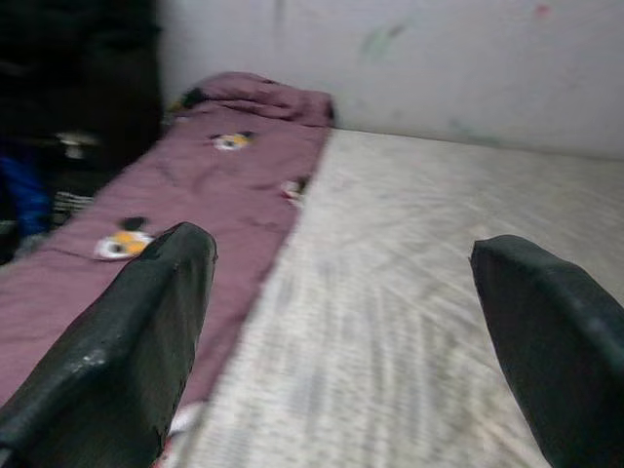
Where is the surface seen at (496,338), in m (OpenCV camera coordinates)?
(0.043, 0.025, 0.092)

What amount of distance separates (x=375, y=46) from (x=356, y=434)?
106.4cm

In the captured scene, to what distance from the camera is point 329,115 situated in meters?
1.20

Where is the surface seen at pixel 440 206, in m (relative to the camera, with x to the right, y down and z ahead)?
(0.296, -0.056, 0.914)

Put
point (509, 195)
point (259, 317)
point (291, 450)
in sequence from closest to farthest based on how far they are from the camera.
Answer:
point (291, 450) < point (259, 317) < point (509, 195)

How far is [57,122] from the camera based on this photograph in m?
1.03

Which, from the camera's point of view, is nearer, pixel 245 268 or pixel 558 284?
pixel 558 284

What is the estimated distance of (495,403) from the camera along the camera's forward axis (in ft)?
1.66

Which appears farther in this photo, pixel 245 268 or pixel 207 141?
pixel 207 141

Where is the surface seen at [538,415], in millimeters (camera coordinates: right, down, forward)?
(43, 35, 75)

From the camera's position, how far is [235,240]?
72.6cm

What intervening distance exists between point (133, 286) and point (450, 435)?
501 mm

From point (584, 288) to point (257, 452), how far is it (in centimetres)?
44.9

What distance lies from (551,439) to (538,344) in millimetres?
16

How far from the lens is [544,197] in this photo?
987 millimetres

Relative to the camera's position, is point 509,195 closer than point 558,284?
No

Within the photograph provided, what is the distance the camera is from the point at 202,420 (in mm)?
460

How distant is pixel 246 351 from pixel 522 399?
0.50 m

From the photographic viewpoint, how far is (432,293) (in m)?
0.67

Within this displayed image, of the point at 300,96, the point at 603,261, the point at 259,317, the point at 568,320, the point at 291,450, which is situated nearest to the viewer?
the point at 568,320

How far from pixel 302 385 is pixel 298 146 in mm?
698

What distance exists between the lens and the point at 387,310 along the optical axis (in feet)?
2.07

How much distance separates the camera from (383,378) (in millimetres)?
526
